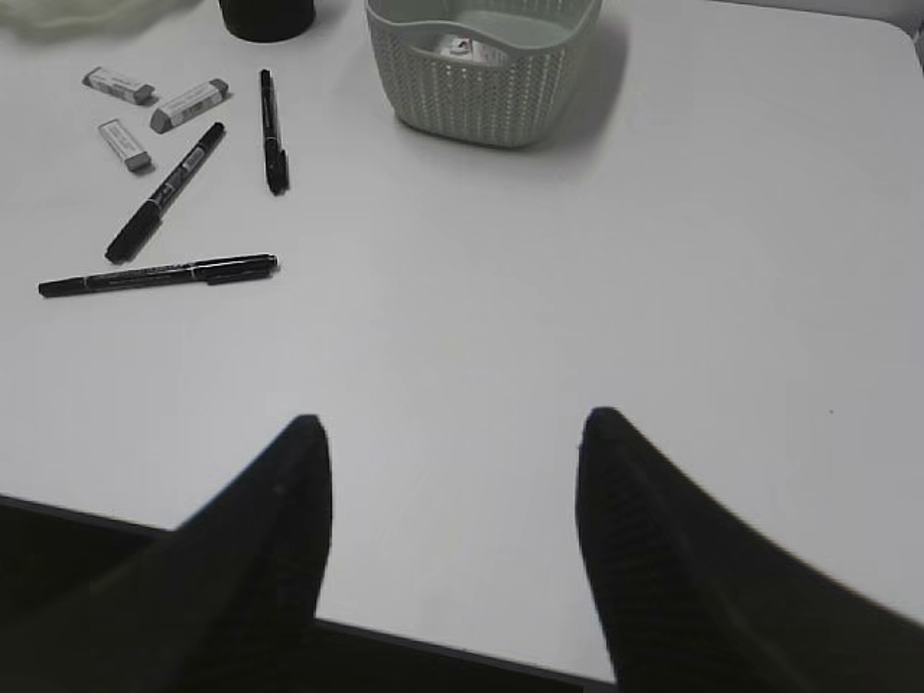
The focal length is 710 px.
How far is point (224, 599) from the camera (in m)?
0.07
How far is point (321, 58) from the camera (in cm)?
58.1
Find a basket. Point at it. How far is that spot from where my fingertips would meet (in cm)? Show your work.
Where the fingertips would meet: at (458, 468), depth ≈ 12.1 cm
Basket: at (498, 97), depth ≈ 47.1 cm
Forward = object depth - fingertip depth = 47.1 - 12.1 = 35.0 cm
Right of the fingertips ≈ 2.4 cm
Down from the fingertips ≈ -17.3 cm
Distance = √(forward² + right² + down²) = √(35.0² + 2.4² + (-17.3)²) = 39.1 cm
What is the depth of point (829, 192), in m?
0.49
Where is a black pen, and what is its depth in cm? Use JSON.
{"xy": [139, 230], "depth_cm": 45.1}
